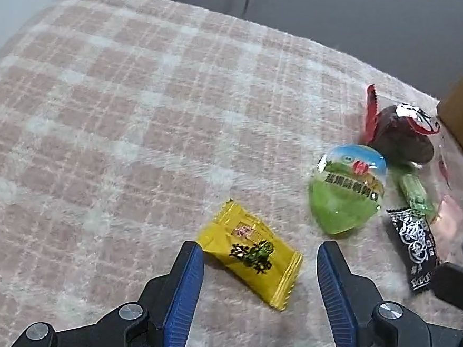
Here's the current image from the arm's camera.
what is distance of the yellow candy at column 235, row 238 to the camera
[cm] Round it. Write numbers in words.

Thirteen centimetres

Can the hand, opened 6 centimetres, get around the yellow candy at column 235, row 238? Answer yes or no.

Yes

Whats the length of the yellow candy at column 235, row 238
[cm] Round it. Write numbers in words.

Five centimetres

